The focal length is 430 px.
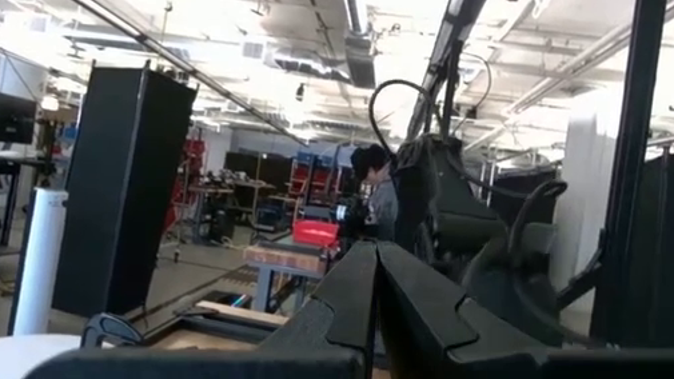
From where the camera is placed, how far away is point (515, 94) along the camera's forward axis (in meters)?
4.930

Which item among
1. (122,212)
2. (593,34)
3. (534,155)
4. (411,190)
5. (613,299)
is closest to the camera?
(411,190)

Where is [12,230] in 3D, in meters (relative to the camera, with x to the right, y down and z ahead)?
(-2.865, 0.359, 3.801)

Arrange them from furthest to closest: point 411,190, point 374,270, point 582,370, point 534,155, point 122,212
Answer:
1. point 534,155
2. point 122,212
3. point 411,190
4. point 374,270
5. point 582,370

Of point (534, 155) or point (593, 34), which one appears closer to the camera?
point (593, 34)

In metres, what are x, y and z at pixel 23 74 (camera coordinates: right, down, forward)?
(-3.506, -1.291, 4.799)

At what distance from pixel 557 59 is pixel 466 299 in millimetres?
4817

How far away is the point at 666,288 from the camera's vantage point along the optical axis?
254.0 centimetres

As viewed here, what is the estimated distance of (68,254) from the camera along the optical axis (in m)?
2.940

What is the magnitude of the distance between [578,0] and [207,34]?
3867mm

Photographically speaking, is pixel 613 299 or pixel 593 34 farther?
pixel 593 34

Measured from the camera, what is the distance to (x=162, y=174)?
321.1cm

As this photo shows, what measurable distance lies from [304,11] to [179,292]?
293.9cm

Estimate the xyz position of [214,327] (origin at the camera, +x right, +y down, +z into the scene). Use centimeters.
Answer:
(-21.9, 24.7, 77.3)

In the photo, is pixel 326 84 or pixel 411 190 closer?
pixel 411 190

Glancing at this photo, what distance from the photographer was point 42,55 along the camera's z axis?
500.5 centimetres

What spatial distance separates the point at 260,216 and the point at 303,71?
187.0 centimetres

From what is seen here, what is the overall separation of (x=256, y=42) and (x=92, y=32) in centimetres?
189.7

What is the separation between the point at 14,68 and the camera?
4.749m

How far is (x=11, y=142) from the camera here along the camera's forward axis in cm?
359.6

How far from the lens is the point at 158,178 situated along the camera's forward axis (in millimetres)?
3182

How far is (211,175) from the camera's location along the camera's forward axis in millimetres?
5482

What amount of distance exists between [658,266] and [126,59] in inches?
219.74
